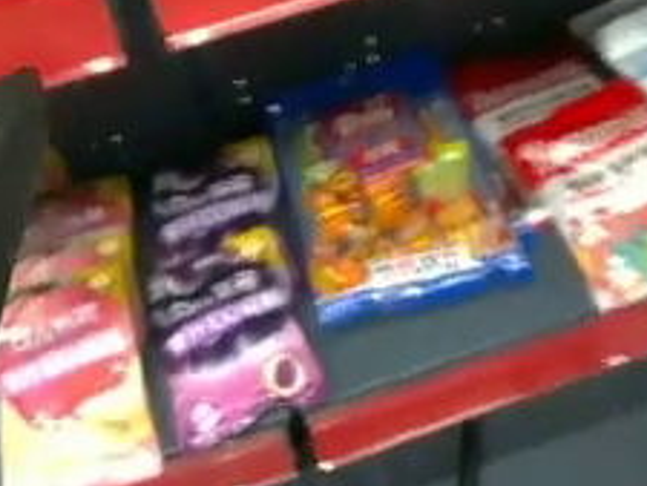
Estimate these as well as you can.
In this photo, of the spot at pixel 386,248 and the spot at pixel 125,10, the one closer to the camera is the spot at pixel 125,10.
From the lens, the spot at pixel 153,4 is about 13.9 in away.
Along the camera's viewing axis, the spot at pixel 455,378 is 26.7 in out.
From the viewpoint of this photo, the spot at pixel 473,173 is 29.1 in away.
